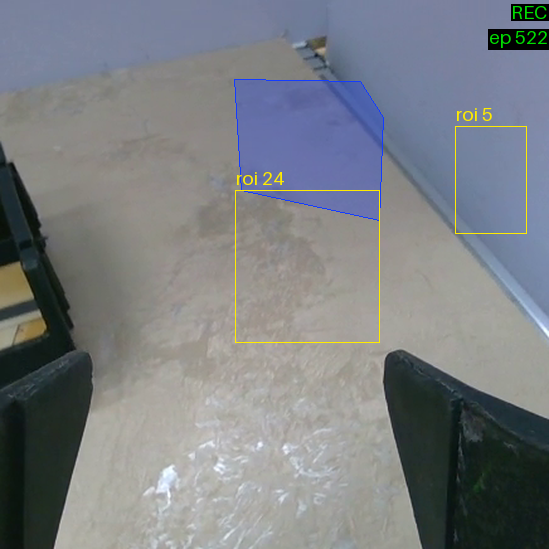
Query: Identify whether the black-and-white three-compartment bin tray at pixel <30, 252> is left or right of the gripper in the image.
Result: left
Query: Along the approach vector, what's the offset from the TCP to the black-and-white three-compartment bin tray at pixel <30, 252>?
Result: 0.112 meters
